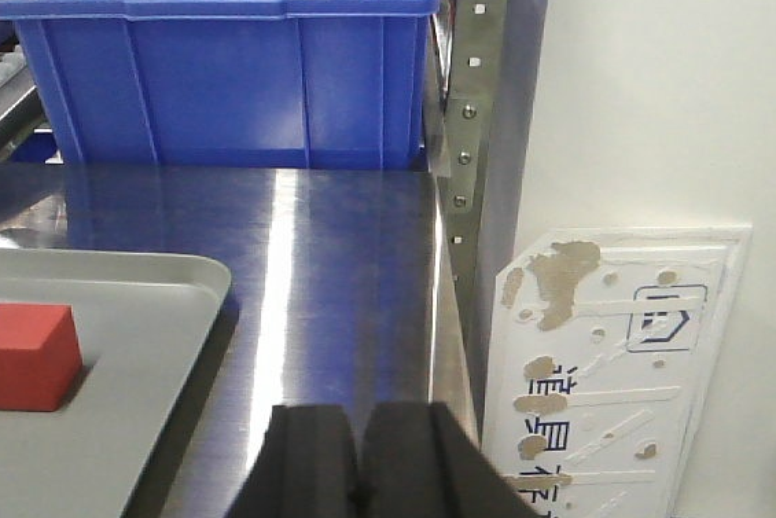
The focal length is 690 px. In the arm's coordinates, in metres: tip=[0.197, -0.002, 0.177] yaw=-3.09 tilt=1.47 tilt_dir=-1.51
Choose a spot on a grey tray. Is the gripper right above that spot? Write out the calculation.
Grey tray: pixel (24, 491)
Where the gripper would land: (360, 439)
Error right in the picture ≈ -0.139 m
Error up in the picture ≈ 0.116 m (as if seen from straight overhead; perspective puts the point's pixel below the landing spot)
Picture right, in the arm's axes = (cos(yaw), sin(yaw)) = (cos(-3.09), sin(-3.09)) = (-0.999, -0.052)
Picture up, in the arm's axes = (-sin(yaw), cos(yaw)) = (0.052, -0.999)
Move = error right × picture right + error up × picture up = -0.139 × (-0.999, -0.052) + 0.116 × (0.052, -0.999) = (0.145, -0.109) m
Target = tip + move = (0.197, -0.002) + (0.145, -0.109) = (0.342, -0.111) m
Distance to move = √(0.145² + (-0.109)²) = 0.181 m
Lined up (within 0.02 m)? 0.181 ≥ 0.02, so no
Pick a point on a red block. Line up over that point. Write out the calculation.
Red block: pixel (21, 353)
Where the gripper would land: (360, 439)
Error right in the picture ≈ -0.150 m
Error up in the picture ≈ 0.159 m
Picture right, in the arm's axes = (cos(yaw), sin(yaw)) = (cos(-3.09), sin(-3.09)) = (-0.999, -0.052)
Picture up, in the arm's axes = (-sin(yaw), cos(yaw)) = (0.052, -0.999)
Move = error right × picture right + error up × picture up = -0.150 × (-0.999, -0.052) + 0.159 × (0.052, -0.999) = (0.158, -0.151) m
Target = tip + move = (0.197, -0.002) + (0.158, -0.151) = (0.355, -0.153) m
Distance to move = √(0.158² + (-0.151)²) = 0.219 m
Lined up before the move (within 0.02 m)? 0.219 ≥ 0.02, so no
